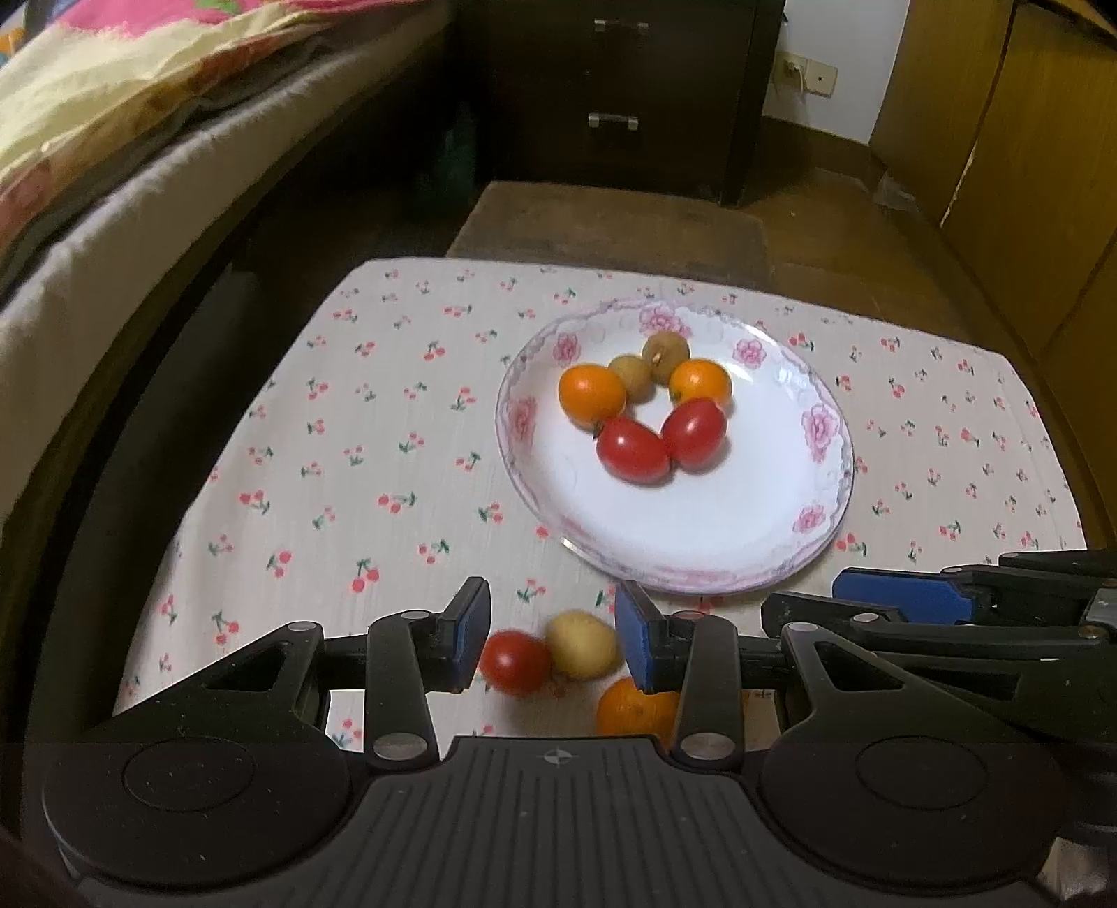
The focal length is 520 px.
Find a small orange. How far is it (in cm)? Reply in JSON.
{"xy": [591, 392], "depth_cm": 26.1}
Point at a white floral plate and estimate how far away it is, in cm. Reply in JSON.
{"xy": [742, 524], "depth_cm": 25.1}
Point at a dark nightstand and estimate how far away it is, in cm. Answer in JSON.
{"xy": [595, 93], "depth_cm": 77.5}
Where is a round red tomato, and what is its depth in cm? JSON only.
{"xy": [514, 666], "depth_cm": 19.6}
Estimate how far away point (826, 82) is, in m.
0.940
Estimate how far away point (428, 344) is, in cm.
32.6
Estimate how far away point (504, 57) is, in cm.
72.1
